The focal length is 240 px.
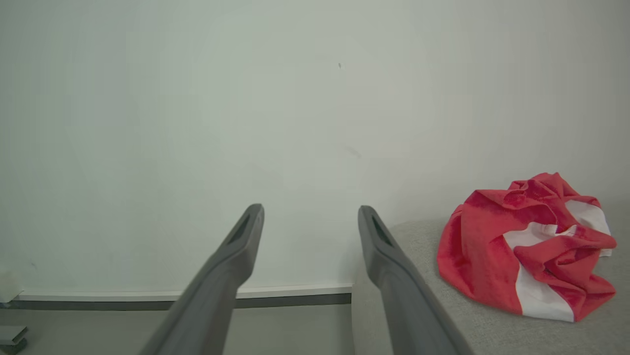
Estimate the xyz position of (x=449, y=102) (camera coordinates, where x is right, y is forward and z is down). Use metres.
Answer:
(0.259, 0.454, -0.180)

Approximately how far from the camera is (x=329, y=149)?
0.498 meters

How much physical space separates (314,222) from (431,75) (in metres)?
0.382

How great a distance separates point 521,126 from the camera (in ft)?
1.541

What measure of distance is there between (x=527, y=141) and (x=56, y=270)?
1228mm

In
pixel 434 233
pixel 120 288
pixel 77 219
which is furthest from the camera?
pixel 120 288

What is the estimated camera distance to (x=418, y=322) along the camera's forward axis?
0.201 feet

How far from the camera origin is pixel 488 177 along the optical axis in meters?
0.519

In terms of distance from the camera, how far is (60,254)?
0.625 m

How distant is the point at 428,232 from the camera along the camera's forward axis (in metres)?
0.375

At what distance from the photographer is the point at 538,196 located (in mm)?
258

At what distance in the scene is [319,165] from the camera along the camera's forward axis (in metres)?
0.513

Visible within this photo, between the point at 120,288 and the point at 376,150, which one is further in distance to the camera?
the point at 120,288

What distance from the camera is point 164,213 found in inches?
22.32

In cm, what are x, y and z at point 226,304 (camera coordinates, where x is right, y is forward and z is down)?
(-2.6, 7.2, 3.3)

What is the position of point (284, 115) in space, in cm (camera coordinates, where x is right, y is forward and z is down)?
(-5.6, 47.0, -15.7)

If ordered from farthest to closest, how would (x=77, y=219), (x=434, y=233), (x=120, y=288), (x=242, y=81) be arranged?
(x=120, y=288), (x=77, y=219), (x=242, y=81), (x=434, y=233)

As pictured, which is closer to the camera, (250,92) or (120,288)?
(250,92)

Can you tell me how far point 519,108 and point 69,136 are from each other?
917 millimetres

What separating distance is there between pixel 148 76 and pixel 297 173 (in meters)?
0.332

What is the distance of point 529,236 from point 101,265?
910 millimetres

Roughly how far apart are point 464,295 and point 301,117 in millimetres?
387

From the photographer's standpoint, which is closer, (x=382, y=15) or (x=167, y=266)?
(x=382, y=15)
